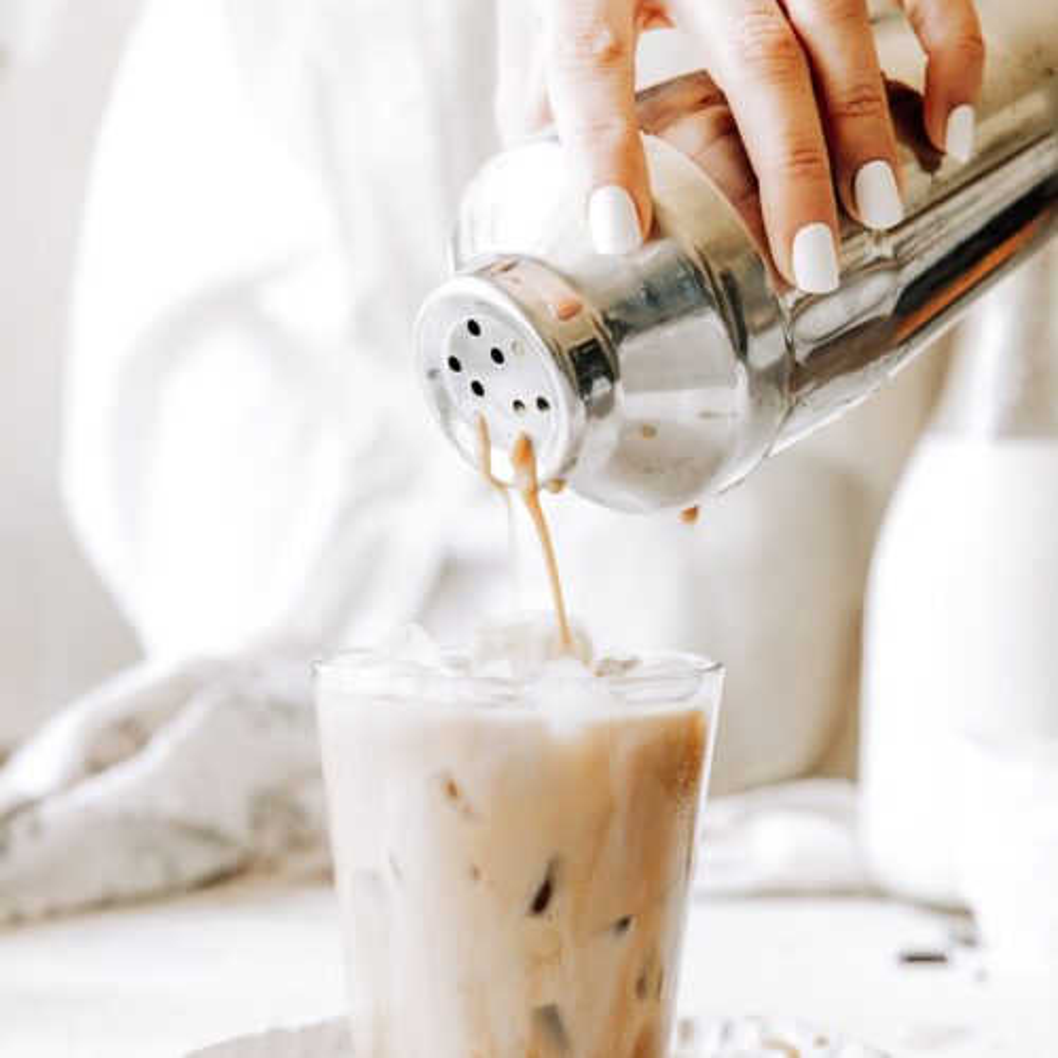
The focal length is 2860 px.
Q: Sanity check: how long is the glass rim at (405,676) really? Answer in cm. Number only.
A: 8.6
Q: I want to know how far the glass rim at (405,676) is from the ice cube at (525,642). Answer in cm. Number only.
A: 3.0
